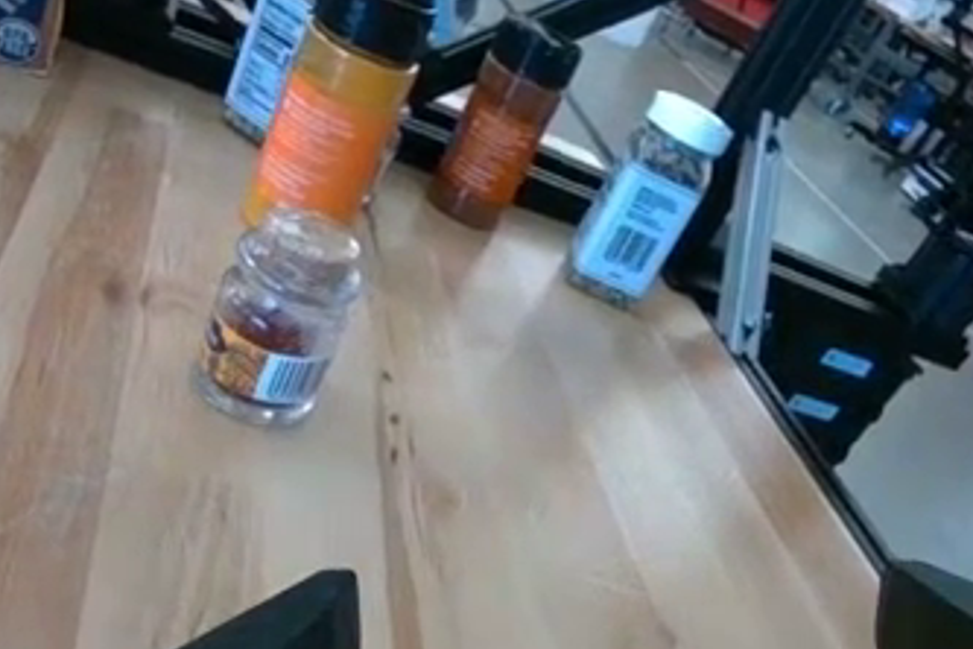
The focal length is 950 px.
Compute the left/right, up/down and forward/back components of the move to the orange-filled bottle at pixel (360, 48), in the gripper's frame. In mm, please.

left: 72 mm, up: 73 mm, forward: 294 mm

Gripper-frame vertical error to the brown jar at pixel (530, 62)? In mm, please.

up: 71 mm

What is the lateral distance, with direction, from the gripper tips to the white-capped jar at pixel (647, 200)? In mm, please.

right: 53 mm

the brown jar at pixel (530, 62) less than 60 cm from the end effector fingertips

yes

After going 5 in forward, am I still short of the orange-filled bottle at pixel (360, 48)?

yes

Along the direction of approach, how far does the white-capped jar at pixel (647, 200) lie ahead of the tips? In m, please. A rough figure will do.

0.40 m

